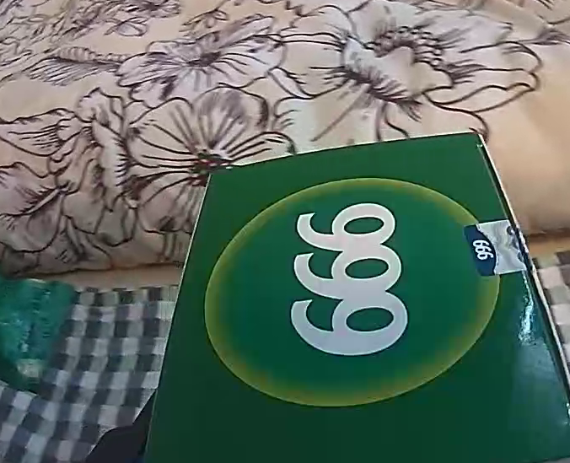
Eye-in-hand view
depth of the spot at pixel (243, 113)
[mm]
Answer:
255
is the spot at pixel (216, 279) nearer to camera compared to the spot at pixel (366, 396)
Write 1 for yes and 0 for no.
Answer:
0
Could you figure out which of the spot at pixel (245, 99) and the spot at pixel (208, 368) is farther away?
Answer:
spot at pixel (245, 99)
